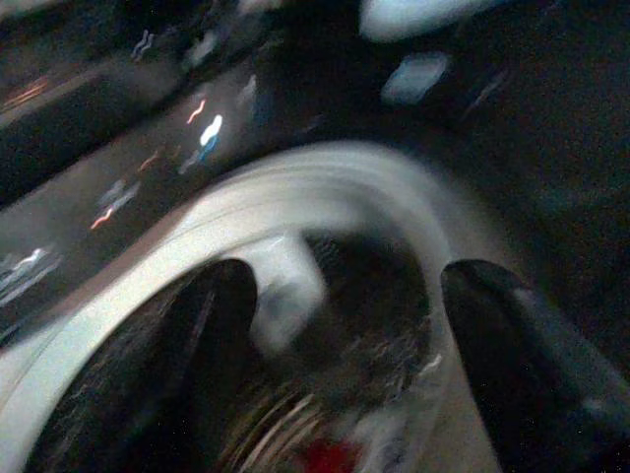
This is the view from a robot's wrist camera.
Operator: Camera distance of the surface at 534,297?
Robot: About 7.4 centimeters.
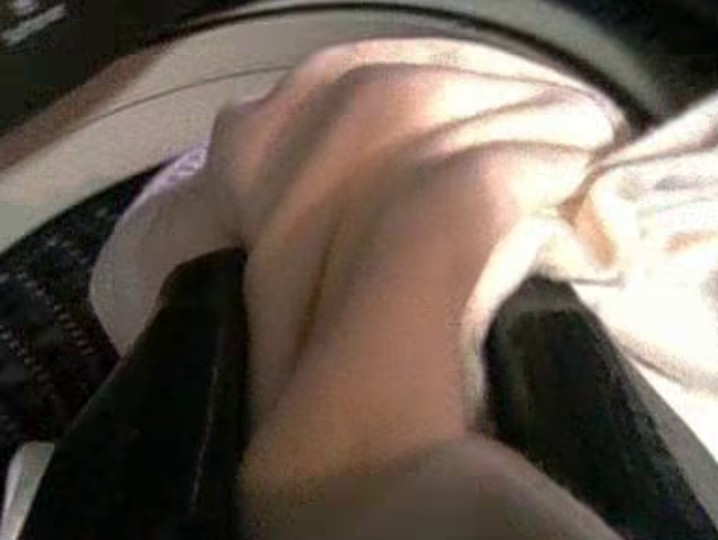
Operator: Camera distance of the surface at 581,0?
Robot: About 33.3 centimeters.
